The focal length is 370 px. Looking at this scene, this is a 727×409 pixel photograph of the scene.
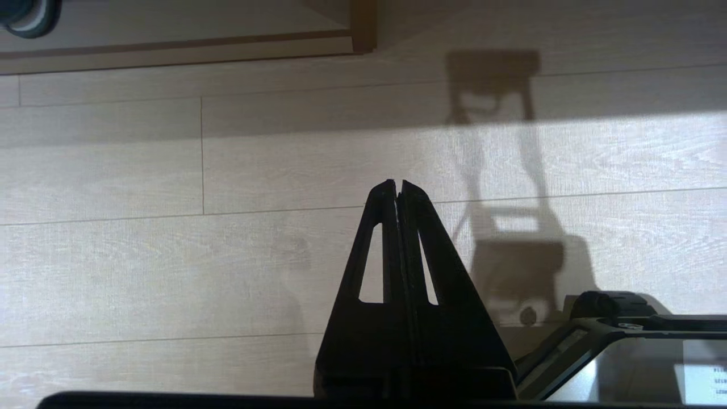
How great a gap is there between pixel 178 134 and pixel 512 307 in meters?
0.608

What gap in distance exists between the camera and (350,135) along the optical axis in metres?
0.598

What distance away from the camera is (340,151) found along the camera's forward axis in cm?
59.7

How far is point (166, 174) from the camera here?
1.981ft

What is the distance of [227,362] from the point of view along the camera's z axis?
1.920 feet

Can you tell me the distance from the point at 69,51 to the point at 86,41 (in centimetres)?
3.4

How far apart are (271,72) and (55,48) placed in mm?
312

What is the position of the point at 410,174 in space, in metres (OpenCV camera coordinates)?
(0.072, -0.053, 0.592)

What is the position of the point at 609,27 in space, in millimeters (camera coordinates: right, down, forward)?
(393, -289, 592)

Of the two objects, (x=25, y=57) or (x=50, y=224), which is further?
(x=50, y=224)

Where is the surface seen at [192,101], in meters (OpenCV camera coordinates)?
(-0.286, -0.173, 0.607)

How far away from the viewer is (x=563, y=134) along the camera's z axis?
588 mm

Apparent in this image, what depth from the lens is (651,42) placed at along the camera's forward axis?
58.9 cm

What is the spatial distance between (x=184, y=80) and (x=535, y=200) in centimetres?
60.4

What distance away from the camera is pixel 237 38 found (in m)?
0.539

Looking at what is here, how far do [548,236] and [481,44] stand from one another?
0.327 meters

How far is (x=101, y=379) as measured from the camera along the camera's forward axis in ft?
1.936

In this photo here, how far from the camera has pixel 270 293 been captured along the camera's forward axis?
0.589m

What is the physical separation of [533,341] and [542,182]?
251 millimetres
